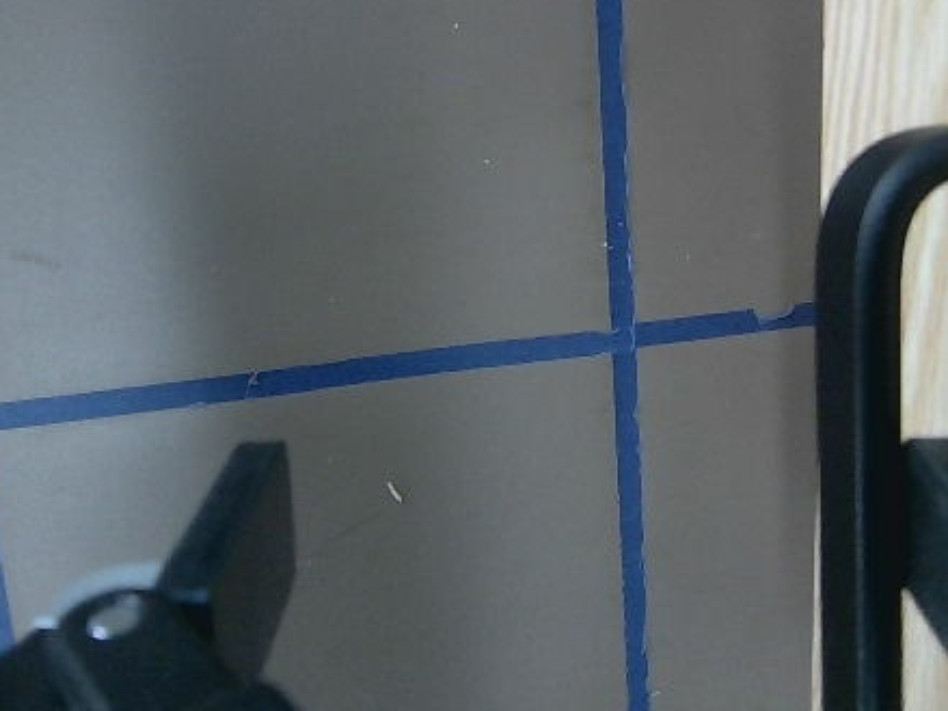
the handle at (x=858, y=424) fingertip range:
4.4 cm.
